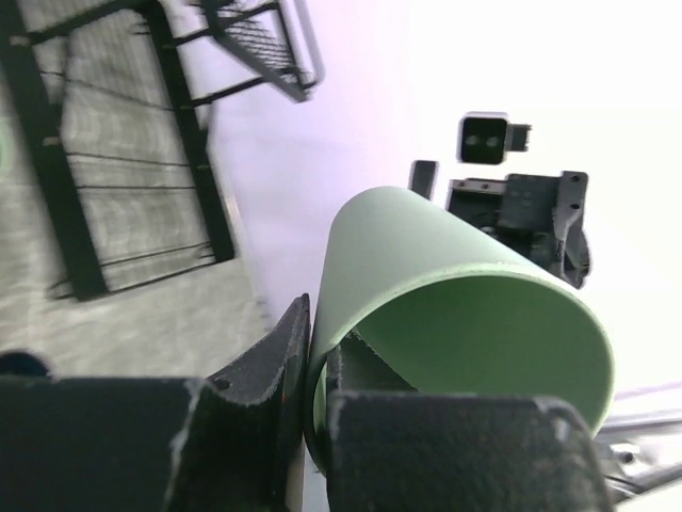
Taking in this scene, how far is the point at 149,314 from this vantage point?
0.545m

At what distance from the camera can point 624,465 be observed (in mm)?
771

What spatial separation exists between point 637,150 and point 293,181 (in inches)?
25.33

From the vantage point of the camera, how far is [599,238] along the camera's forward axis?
77.7 centimetres

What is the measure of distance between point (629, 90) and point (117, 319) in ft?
2.914

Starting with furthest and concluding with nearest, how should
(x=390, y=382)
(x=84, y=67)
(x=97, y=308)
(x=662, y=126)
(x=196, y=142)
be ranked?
1. (x=662, y=126)
2. (x=196, y=142)
3. (x=84, y=67)
4. (x=97, y=308)
5. (x=390, y=382)

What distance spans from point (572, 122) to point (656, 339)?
443 millimetres

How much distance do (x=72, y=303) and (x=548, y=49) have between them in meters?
0.835

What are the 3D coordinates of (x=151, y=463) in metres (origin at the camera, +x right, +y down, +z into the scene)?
(-0.014, 0.015, 0.030)

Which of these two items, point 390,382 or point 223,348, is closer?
point 390,382

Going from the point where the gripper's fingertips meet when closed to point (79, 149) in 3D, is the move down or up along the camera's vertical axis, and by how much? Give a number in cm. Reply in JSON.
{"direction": "up", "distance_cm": 14.7}

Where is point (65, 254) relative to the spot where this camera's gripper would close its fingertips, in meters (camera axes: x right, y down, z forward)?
(-0.257, -0.022, 0.247)

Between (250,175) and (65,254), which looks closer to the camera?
(65,254)

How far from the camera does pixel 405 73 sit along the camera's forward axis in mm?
788

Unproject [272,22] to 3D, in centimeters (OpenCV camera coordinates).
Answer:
(-9.8, -34.3, 60.3)

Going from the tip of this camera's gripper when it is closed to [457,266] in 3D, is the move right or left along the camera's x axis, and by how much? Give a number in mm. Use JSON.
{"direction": "right", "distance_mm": 33}

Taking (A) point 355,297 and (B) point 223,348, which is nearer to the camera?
(A) point 355,297

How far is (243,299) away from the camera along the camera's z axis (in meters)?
0.799

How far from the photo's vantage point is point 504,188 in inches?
13.69

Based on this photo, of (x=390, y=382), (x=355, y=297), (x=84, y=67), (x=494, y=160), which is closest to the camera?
(x=390, y=382)

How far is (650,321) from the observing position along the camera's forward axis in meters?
0.784

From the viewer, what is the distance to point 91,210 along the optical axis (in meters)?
0.486

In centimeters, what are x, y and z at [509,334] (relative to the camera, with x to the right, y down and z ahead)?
(6.2, 2.7, 15.0)

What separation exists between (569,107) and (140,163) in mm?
732

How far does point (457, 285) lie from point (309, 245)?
716 mm

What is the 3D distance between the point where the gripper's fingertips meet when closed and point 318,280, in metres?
0.744

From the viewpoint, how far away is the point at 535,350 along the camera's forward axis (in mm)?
139
